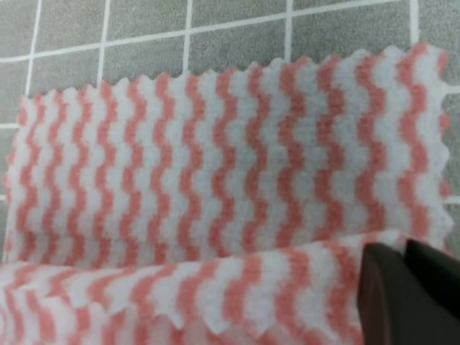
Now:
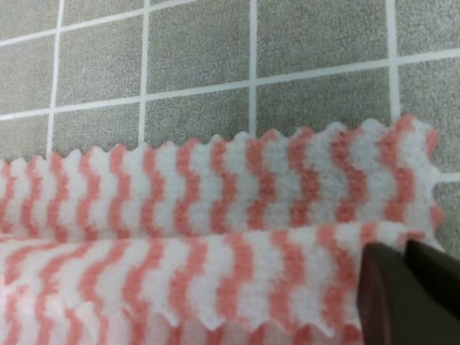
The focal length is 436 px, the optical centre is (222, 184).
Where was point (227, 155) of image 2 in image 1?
[263, 79]
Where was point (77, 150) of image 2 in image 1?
[125, 78]
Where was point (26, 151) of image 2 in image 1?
[78, 81]
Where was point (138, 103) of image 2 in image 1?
[183, 36]
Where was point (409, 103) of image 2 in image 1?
[426, 28]
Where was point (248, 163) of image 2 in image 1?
[282, 84]
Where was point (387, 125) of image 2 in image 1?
[406, 49]
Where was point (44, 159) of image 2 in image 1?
[95, 87]
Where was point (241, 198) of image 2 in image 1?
[274, 114]
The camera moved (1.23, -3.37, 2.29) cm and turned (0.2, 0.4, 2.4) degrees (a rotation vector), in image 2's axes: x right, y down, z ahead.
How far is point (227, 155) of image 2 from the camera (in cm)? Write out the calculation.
In image 1: (263, 79)
Lens distortion: small
Without the rotation = (263, 79) rotated by (-0.2, -0.4, -2.4) degrees = (256, 79)
Shift in y = 79 − 155 = -76 px
Pixels from centre = 79 − 184 = -105 px
Depth = (focal length × move down − pixels from centre × move ahead) / shift = (436 × (-3.37) − (-105) × 2.29) / (-76) = (-1469.32 − (-240.45)) / (-76) = -1228.87 / (-76) = 16.2 cm
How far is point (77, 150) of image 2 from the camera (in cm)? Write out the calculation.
In image 1: (125, 78)
Lens distortion: small
Without the rotation = (125, 78) rotated by (-0.2, -0.4, -2.4) degrees = (118, 84)
Shift in y = 84 − 150 = -66 px
Pixels from centre = 84 − 184 = -100 px
Depth = (focal length × move down − pixels from centre × move ahead) / shift = (436 × (-3.37) − (-100) × 2.29) / (-66) = (-1469.32 − (-229)) / (-66) = -1240.32 / (-66) = 18.8 cm
